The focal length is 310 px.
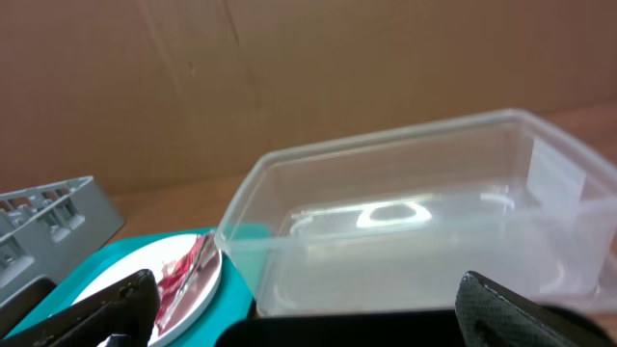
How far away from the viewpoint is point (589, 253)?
235 mm

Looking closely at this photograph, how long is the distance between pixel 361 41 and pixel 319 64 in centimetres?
7.9

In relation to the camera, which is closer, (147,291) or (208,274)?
(147,291)

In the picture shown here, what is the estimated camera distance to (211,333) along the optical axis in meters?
0.315

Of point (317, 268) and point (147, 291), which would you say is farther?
point (317, 268)

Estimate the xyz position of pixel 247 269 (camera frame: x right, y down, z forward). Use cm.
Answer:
(-5.3, 8.7, 28.1)

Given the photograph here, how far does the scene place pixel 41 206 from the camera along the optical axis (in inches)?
23.48

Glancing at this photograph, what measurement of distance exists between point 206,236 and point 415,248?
0.267 metres

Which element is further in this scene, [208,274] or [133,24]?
[133,24]

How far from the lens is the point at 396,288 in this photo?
28.2 centimetres

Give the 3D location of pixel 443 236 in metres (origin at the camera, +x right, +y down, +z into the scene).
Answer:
(0.105, 0.049, 0.237)

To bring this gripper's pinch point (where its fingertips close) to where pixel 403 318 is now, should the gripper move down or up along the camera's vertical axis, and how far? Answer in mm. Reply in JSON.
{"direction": "down", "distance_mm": 74}

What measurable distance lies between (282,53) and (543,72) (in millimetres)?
444

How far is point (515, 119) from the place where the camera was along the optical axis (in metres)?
0.344

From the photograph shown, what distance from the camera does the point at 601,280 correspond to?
255 millimetres

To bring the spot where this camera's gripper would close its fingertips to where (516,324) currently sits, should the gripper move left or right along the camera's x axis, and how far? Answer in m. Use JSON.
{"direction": "right", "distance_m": 0.047}

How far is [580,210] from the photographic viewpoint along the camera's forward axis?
0.666 ft

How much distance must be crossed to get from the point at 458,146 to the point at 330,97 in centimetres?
26.6

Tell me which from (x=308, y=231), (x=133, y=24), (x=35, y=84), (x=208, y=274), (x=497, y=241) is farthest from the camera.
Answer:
(x=35, y=84)

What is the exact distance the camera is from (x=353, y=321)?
24.1 cm

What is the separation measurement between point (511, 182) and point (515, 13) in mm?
294

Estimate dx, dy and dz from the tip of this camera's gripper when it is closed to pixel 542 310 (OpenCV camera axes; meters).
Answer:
(0.051, -0.005, -0.028)

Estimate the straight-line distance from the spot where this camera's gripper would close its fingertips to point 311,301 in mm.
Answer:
231

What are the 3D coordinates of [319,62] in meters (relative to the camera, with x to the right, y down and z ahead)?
(0.024, -0.194, 0.552)

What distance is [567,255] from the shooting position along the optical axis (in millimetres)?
252

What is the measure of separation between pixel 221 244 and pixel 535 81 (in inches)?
22.67

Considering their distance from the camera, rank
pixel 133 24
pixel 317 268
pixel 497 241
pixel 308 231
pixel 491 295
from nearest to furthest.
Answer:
pixel 491 295 → pixel 497 241 → pixel 317 268 → pixel 308 231 → pixel 133 24
